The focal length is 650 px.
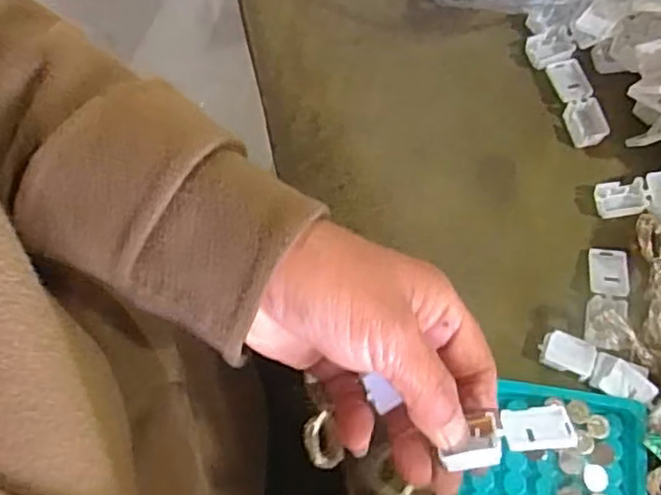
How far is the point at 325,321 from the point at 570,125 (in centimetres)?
22.0

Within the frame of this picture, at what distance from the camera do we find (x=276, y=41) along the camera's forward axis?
1.328 feet

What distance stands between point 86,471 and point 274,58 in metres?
0.27

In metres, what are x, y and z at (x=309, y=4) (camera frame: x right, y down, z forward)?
(-0.013, -0.154, 0.413)

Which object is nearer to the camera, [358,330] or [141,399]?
[358,330]

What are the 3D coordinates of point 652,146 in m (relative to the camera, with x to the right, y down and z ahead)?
(0.182, -0.057, 0.364)

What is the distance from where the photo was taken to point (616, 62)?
387 mm

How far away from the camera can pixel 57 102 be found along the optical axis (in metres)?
0.26

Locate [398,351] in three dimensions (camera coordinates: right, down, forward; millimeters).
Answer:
(26, 39, 244)

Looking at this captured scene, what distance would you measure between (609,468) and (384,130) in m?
0.21

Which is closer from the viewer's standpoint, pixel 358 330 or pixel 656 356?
pixel 358 330

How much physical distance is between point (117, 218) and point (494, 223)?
0.20m

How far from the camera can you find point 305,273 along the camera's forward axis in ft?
0.80

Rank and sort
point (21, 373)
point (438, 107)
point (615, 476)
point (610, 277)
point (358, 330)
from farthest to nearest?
point (438, 107) → point (610, 277) → point (615, 476) → point (358, 330) → point (21, 373)

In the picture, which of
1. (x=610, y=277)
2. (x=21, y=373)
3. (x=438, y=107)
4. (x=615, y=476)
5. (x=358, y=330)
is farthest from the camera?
(x=438, y=107)

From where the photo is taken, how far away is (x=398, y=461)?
26.7 centimetres

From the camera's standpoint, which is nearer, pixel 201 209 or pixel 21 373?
pixel 21 373

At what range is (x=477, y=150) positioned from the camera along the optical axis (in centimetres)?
37.6

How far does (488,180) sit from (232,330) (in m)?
0.18

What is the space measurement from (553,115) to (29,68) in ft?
0.92

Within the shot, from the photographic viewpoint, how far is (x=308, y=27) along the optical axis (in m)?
0.41

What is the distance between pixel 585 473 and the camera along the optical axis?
309 mm

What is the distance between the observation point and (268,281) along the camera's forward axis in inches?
9.52
